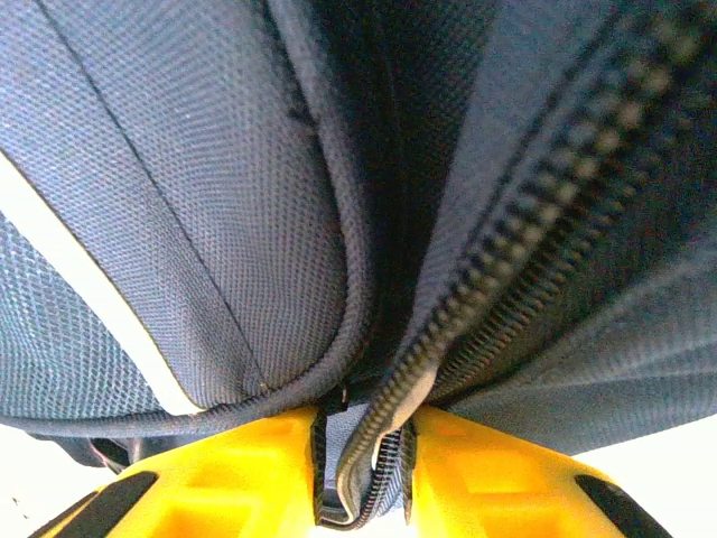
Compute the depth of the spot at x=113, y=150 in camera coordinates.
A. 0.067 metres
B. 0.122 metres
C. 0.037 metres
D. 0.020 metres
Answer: A
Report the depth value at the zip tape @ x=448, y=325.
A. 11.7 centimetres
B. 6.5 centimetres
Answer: B
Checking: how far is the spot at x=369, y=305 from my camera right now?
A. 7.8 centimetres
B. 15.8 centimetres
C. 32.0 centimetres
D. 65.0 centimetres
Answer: A
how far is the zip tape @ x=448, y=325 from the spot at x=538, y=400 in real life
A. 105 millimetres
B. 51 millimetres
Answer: B
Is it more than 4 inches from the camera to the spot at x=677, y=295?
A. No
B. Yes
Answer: A
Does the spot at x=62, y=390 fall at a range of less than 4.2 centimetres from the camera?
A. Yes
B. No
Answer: B
